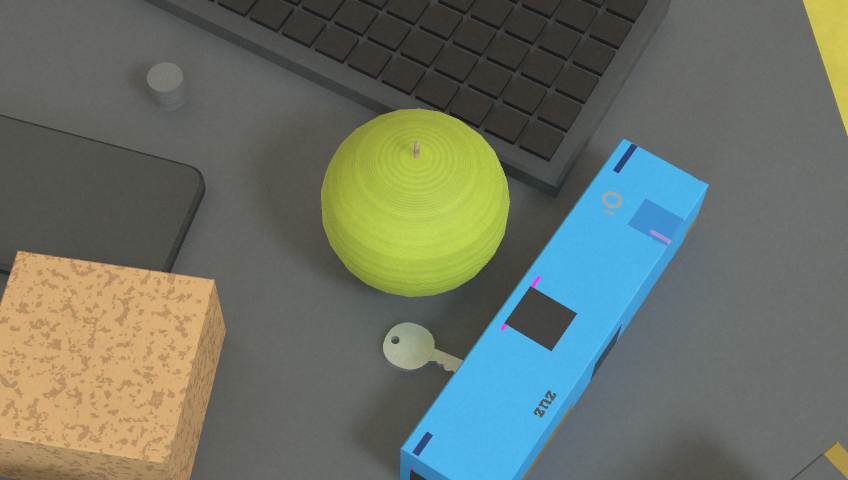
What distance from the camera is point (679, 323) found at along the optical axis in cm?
66.4

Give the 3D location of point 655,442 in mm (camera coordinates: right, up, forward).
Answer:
(101, -89, 635)

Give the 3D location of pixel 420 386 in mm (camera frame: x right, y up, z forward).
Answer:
(-2, -65, 646)

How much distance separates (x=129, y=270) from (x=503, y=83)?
0.683 ft

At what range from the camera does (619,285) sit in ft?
2.067

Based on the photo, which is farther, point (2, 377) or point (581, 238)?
point (581, 238)

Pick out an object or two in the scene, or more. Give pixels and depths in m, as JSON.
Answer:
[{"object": "key", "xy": [415, 350], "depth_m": 0.650}]

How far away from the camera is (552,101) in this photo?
2.303ft

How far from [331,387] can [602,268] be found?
0.131m

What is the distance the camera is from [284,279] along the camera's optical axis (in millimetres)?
671

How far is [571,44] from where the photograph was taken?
719 mm

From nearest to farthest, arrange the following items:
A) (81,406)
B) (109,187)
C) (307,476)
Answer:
(81,406) < (307,476) < (109,187)

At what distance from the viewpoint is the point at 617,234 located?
64.2 centimetres

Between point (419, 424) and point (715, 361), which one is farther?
point (715, 361)

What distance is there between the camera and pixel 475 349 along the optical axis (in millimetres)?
614

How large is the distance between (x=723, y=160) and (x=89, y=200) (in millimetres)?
305

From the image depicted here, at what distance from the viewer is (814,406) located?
0.645 metres

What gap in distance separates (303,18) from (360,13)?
29 mm
